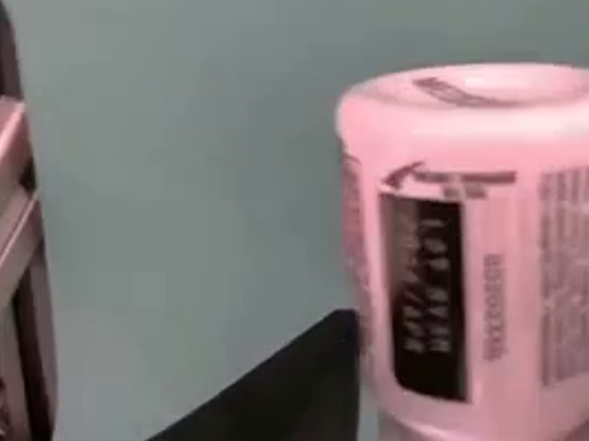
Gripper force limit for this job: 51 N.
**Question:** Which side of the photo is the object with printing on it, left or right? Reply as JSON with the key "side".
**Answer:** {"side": "right"}

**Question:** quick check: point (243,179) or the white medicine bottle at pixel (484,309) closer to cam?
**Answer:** The white medicine bottle at pixel (484,309).

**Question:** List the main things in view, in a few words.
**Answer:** pink bottle, dark angled object, metal-looking frame

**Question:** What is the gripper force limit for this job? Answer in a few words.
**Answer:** 51 N

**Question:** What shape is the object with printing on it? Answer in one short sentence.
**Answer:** It is roughly a cylinder with rounded edges.

